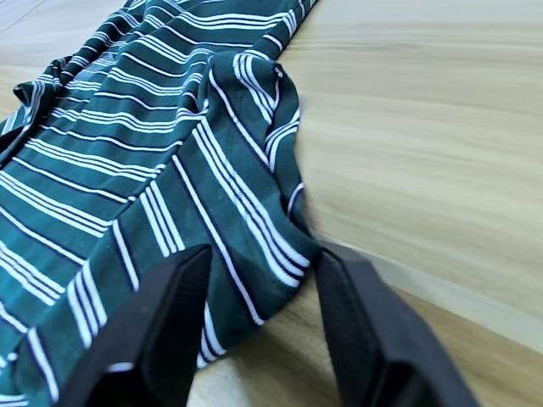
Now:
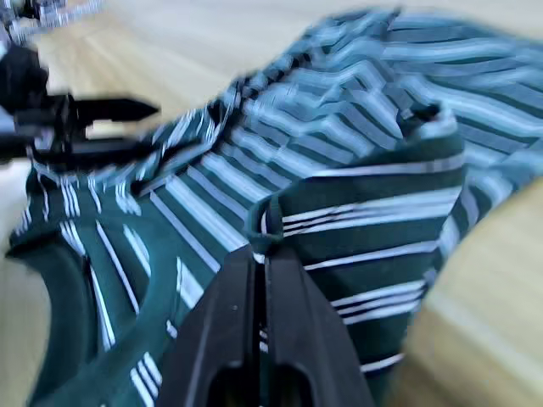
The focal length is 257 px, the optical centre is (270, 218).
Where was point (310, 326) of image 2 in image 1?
on the gripper
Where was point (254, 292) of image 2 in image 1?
on the gripper
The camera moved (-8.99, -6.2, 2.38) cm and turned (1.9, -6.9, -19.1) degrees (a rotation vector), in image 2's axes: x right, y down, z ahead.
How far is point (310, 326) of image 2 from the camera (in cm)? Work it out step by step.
Match in image 1: it moves with the camera, so can't triangulate
Estimated depth ~ 6.2 cm
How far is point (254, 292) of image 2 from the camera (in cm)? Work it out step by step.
Match in image 1: it moves with the camera, so can't triangulate
Estimated depth ~ 7.0 cm
